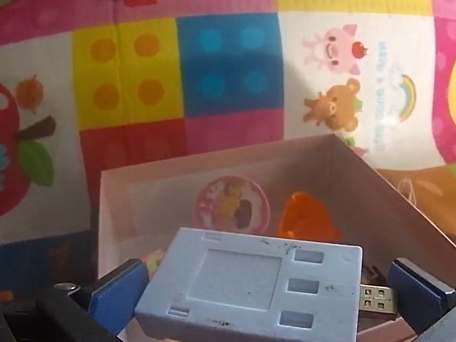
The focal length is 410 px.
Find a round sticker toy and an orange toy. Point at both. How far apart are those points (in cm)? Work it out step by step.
Round sticker toy: at (232, 205), depth ≈ 28.9 cm
Orange toy: at (306, 219), depth ≈ 30.7 cm
Gap in the image plane ≈ 5.6 cm
Depth gap = 30.7 - 28.9 = 1.8 cm
Distance = √(gap in the image plane² + depth gap²) = √(5.6² + 1.8²) = 5.9 cm
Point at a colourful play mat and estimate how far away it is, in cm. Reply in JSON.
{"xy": [221, 77], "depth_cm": 37.5}
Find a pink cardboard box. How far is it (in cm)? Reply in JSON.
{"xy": [401, 208], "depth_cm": 25.9}
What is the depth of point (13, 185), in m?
0.322
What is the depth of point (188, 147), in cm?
37.9
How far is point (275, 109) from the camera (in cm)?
40.2
